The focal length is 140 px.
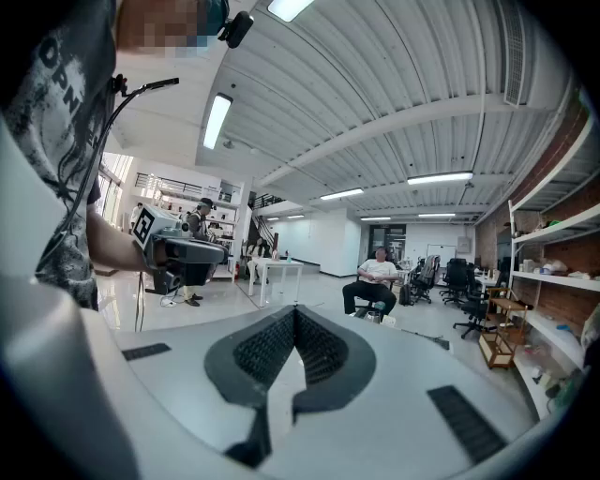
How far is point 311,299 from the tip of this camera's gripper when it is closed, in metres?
3.017

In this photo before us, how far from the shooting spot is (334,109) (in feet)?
4.797

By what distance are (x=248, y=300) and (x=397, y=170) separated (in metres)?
3.956

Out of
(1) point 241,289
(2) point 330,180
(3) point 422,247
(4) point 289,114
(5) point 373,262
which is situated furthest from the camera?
(3) point 422,247

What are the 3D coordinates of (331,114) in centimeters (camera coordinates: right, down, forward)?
(45.2, -169.8, 156.7)

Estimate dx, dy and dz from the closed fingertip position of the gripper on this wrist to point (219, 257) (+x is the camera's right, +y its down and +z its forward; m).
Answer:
(-0.124, -0.020, 0.108)

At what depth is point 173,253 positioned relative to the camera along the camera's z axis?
0.604 ft

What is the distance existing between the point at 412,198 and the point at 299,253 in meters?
5.218

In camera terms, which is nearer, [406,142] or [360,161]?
[406,142]

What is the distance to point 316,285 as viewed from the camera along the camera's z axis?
3.951 meters

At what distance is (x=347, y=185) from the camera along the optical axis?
366.3 centimetres

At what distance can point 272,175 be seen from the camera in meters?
3.464

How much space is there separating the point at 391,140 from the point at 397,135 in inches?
5.23

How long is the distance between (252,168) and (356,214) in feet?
15.078

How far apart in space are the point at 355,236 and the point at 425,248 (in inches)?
119.19

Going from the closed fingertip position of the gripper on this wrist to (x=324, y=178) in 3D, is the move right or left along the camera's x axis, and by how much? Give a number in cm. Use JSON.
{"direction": "right", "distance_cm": 68.7}

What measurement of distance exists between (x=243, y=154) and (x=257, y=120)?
42.79 inches

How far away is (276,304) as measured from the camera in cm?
239.3

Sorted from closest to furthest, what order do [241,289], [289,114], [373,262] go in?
[289,114] < [373,262] < [241,289]

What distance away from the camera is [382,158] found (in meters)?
2.270

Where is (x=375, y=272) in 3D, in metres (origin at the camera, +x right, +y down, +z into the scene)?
(1.313, 0.600, 2.206)

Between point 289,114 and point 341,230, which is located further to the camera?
point 341,230

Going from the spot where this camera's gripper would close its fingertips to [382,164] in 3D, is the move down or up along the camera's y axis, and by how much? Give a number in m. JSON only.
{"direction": "up", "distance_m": 1.536}

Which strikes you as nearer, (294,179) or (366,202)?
(294,179)

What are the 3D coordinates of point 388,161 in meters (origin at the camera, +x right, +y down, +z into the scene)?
(1.760, -1.483, 2.300)

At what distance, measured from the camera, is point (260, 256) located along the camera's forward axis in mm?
3708

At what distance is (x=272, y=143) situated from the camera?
7.749 feet
